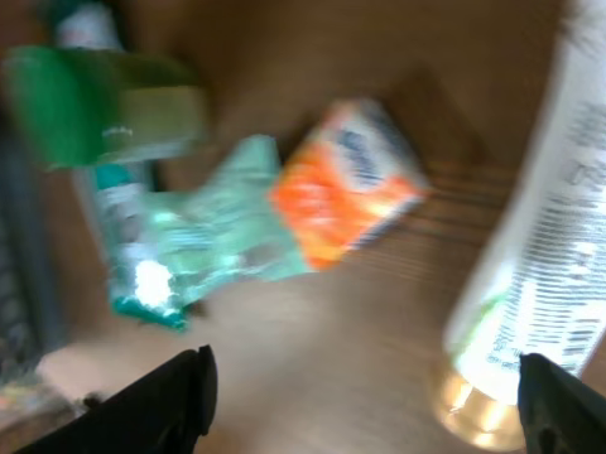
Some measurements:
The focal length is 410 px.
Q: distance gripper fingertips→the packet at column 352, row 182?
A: approx 10.7 cm
